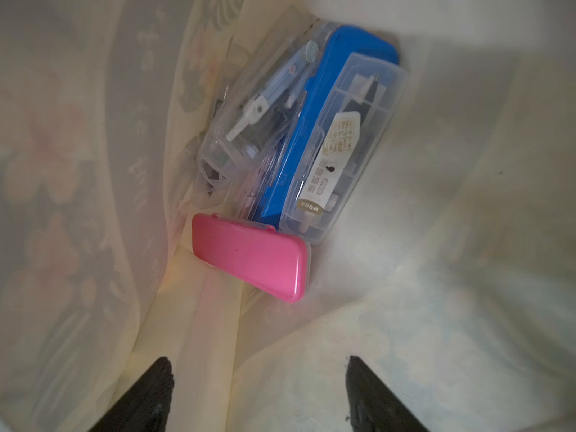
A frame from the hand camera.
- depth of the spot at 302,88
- 17.7 cm
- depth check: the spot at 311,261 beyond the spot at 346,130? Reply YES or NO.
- YES
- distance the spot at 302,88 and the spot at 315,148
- 4.1 cm
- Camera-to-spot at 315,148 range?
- 17.7 cm
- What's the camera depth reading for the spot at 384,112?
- 17.0 cm
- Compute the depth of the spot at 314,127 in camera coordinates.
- 17.4 cm
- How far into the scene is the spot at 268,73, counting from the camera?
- 18.3 cm
